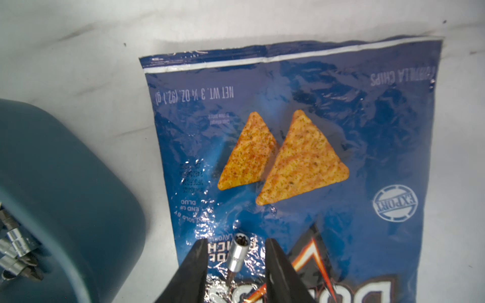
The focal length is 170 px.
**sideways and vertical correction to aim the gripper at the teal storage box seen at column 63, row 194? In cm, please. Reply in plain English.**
To line the gripper up with the teal storage box seen at column 63, row 194, it should move 8.8 cm to the left and 3.2 cm up.

